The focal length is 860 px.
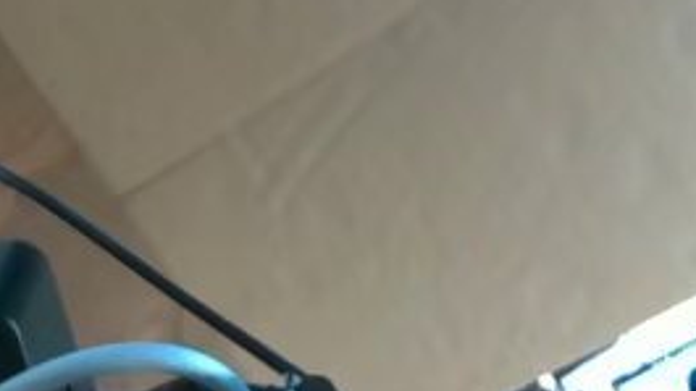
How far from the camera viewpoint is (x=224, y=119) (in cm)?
88.2

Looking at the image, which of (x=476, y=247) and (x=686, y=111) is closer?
(x=686, y=111)

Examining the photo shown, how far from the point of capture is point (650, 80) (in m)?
0.842

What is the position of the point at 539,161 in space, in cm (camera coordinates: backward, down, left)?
(-87.3, -3.6, -18.7)

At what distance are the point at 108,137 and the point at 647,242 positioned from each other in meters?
0.563

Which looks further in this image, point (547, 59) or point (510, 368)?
point (510, 368)

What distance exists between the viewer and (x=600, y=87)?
846 mm

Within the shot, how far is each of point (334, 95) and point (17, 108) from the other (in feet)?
1.053

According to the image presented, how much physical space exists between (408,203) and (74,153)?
0.355 meters

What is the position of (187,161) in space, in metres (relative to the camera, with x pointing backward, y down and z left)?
(-0.899, -0.037, 0.172)

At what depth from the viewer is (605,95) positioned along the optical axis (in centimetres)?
84.9

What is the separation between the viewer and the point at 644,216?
88.5 cm

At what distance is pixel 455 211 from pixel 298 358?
0.242m

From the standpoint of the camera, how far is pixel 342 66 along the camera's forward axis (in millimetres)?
855

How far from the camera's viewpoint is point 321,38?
84.8cm

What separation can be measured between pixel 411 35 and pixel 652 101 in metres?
0.238

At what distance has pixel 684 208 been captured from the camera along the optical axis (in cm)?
87.9

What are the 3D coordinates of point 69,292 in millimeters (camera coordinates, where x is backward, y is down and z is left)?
(-747, 86, 248)

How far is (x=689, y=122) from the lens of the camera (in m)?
0.852

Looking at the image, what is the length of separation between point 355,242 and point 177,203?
19.6 centimetres
